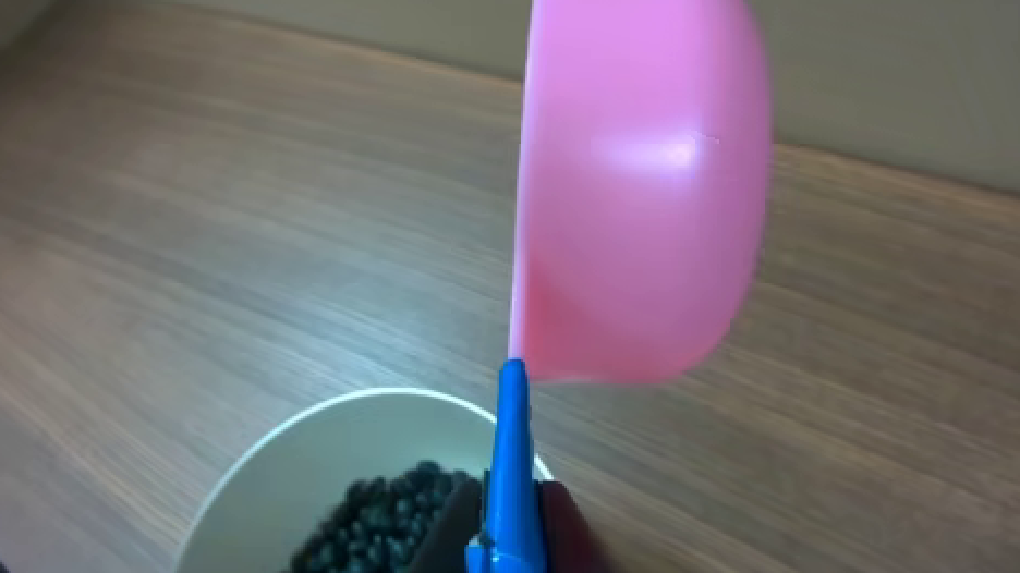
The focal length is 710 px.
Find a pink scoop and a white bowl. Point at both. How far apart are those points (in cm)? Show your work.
Pink scoop: pixel (648, 107), depth ≈ 10.2 cm
White bowl: pixel (378, 430), depth ≈ 31.2 cm
Gap across the image ≈ 12.6 cm
Depth gap = 31.2 - 10.2 = 21.0 cm
Straight-line distance = sqrt(gap across the image^2 + depth gap^2) = sqrt(12.6^2 + 21.0^2) = 24.5 cm
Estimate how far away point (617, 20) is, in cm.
10.6
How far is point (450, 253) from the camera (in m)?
0.454
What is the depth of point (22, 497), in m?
0.442
